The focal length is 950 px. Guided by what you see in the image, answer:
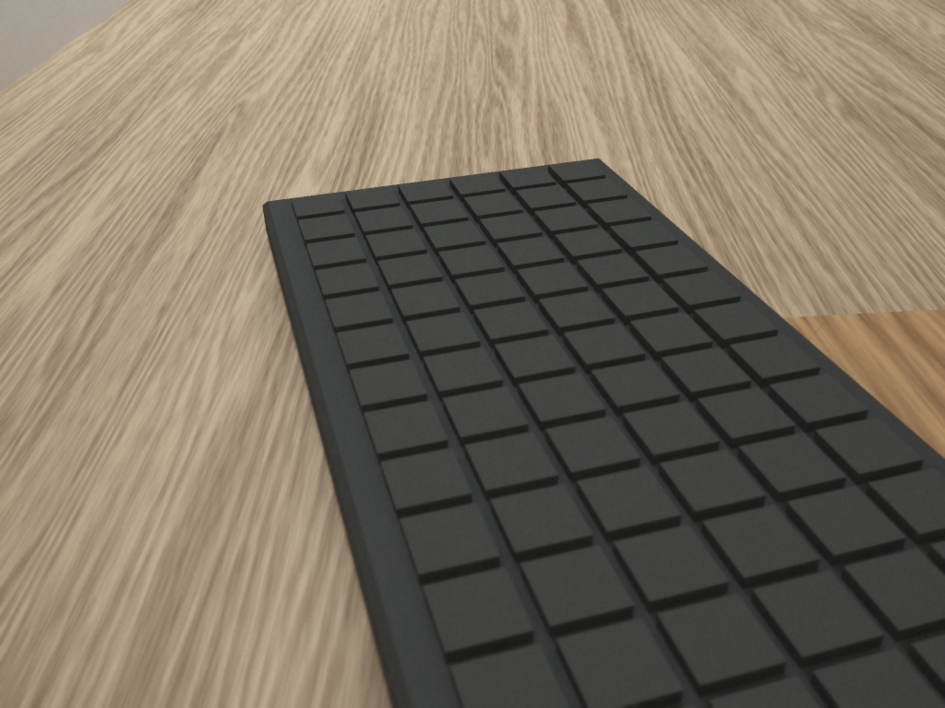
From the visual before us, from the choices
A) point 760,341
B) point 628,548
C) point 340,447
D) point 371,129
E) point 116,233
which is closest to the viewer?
point 628,548

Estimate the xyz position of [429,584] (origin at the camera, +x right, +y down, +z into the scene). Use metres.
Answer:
(-0.008, 0.043, 0.174)

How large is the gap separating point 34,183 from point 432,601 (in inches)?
11.92

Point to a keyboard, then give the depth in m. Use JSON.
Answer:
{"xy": [602, 459], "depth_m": 0.204}

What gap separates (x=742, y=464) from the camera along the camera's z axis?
207 mm

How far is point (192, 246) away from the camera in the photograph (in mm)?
338

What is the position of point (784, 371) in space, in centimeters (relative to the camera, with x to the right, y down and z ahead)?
(7.6, 0.4, 23.2)

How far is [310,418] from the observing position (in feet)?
0.81

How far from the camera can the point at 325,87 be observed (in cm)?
49.7

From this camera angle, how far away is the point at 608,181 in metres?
0.34

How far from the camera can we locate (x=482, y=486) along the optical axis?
199 mm

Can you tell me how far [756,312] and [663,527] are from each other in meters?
0.09

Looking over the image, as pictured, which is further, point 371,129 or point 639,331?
point 371,129

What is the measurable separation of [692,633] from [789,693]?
0.72 inches

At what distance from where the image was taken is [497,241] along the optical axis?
29.9 cm

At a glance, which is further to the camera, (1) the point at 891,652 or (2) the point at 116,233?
(2) the point at 116,233

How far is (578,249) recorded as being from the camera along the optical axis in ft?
0.95

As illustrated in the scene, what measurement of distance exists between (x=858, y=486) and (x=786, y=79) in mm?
348
